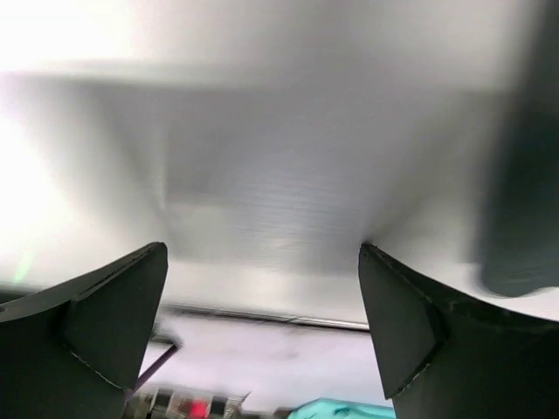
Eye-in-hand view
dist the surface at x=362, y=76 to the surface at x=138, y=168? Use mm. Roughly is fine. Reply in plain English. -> I'd say 82 mm.
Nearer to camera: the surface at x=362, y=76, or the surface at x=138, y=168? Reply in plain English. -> The surface at x=362, y=76 is closest.
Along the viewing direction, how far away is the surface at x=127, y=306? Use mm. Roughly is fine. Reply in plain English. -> It's about 111 mm away.
